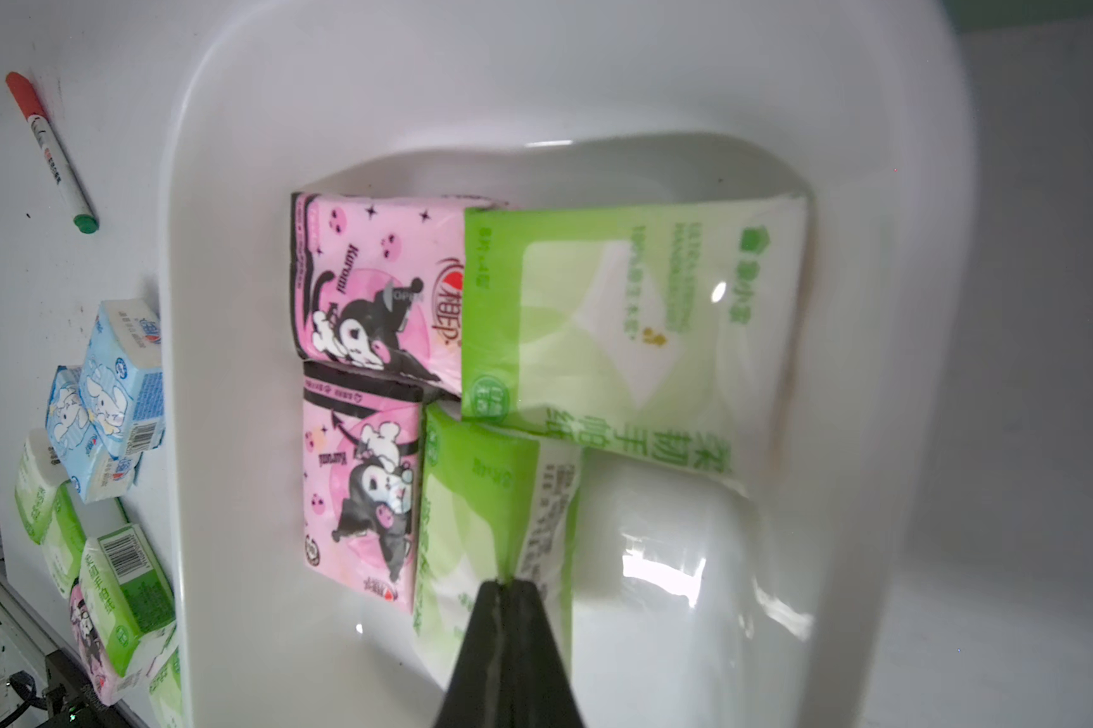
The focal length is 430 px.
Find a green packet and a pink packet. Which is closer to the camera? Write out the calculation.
Green packet: at (628, 312), depth ~ 9.0 cm
Pink packet: at (379, 254), depth ~ 11.9 cm
Compare the depths: 9.0 < 11.9
Answer: green packet
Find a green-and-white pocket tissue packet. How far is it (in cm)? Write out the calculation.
Position in the image: (130, 597)
Edges: (103, 536), (153, 660)
Size in pixels = sqrt((153 - 103)**2 + (660 - 536)**2) = 134 px
Actual size ~ 8.5 cm
Distance from the camera = focal length * actual size / size in pixels = 430 * 8.5 / 134 = 27.3 cm
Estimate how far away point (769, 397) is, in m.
0.081
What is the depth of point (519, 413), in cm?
10.3
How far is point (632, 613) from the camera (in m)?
0.133
